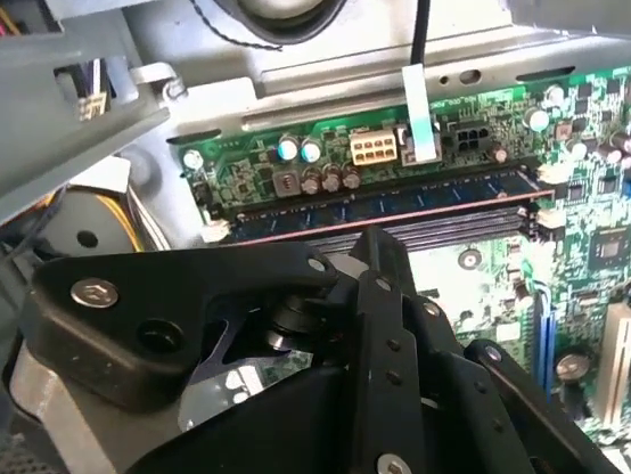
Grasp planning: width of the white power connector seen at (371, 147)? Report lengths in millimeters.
13 mm
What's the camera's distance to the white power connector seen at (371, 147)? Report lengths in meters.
0.185 m
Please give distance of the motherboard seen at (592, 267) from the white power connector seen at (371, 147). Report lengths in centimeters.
13.3 cm
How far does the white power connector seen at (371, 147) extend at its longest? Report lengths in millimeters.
19 mm
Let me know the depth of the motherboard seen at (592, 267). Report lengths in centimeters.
23.0 cm
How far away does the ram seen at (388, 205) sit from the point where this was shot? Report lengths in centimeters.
18.3 cm
